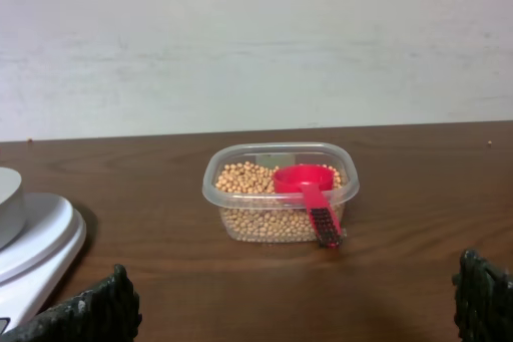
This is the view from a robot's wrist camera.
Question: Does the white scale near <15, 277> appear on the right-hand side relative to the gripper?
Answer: no

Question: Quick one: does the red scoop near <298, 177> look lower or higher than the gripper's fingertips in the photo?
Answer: higher

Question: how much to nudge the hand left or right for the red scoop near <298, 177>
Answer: right 1.0 centimeters

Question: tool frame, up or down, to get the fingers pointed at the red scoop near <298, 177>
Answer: down

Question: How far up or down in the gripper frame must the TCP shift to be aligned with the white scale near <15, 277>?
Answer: down 12.7 centimeters

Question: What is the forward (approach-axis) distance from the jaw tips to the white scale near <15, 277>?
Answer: around 15.0 centimeters

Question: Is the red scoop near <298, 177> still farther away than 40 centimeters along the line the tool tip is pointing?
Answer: no

